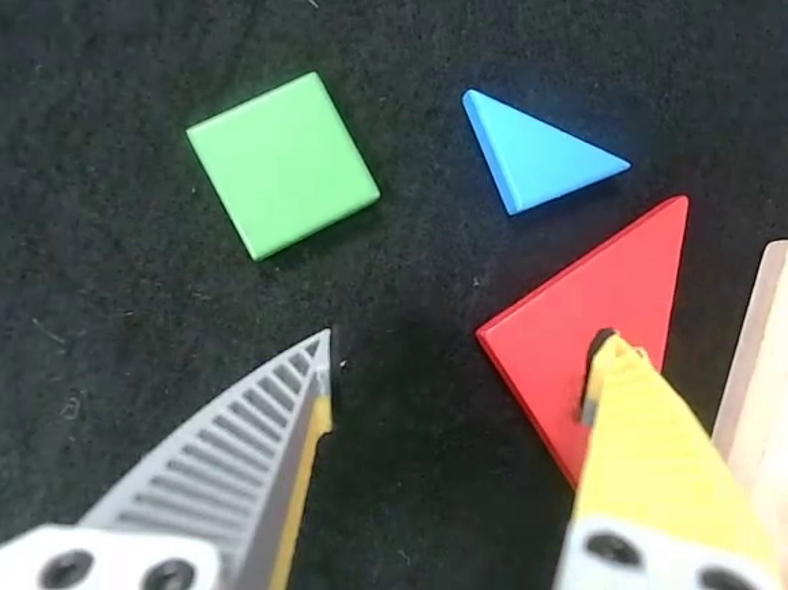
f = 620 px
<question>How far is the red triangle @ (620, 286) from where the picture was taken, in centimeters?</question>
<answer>roughly 15.8 centimeters</answer>
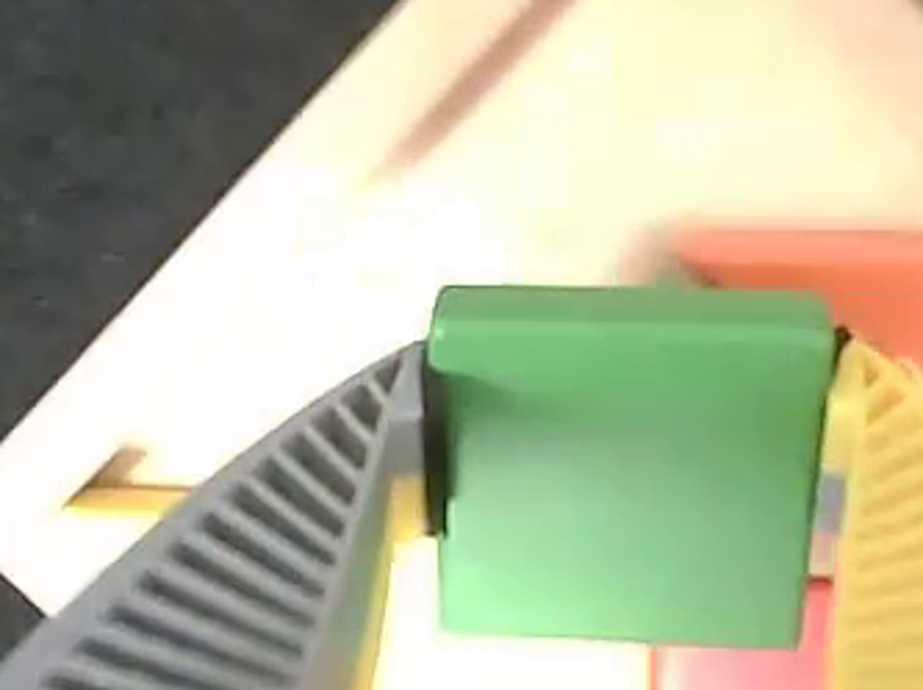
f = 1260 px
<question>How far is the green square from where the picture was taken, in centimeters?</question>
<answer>roughly 11.5 centimeters</answer>
